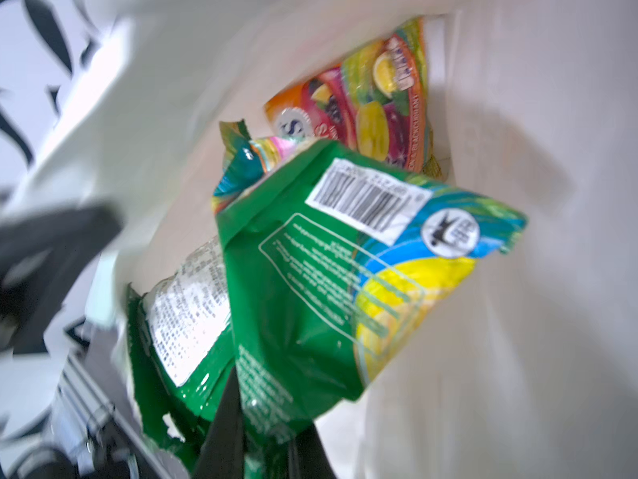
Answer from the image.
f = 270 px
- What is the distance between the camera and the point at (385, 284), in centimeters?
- I'd say 7.3 cm.
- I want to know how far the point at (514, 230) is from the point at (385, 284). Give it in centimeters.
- About 3.3 cm apart.
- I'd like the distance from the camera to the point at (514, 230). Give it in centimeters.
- I'd say 7.3 cm.
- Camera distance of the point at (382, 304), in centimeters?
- Around 7.2 cm.
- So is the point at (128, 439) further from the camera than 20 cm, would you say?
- yep
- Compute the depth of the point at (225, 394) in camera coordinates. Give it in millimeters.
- Depth: 64 mm.
